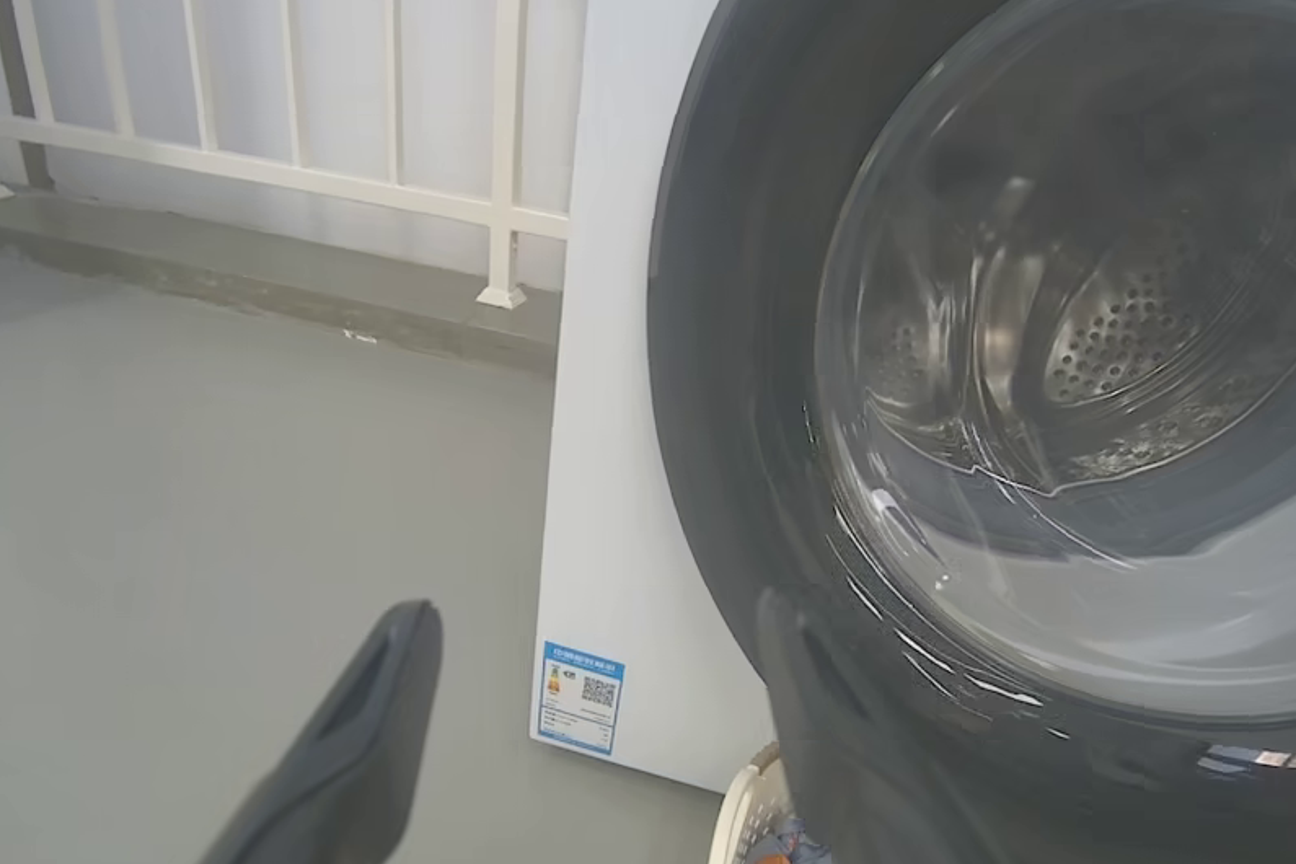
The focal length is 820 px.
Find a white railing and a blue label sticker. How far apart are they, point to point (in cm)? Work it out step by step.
White railing: at (496, 209), depth ≈ 125.7 cm
Blue label sticker: at (582, 677), depth ≈ 63.7 cm
Difference across the image ≈ 58.5 cm
Depth difference = 125.7 - 63.7 = 62.0 cm
Distance = √(difference across the image² + depth difference²) = √(58.5² + 62.0²) = 85.2 cm
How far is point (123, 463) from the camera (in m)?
1.023
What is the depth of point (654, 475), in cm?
52.7
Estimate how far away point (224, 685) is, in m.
0.731
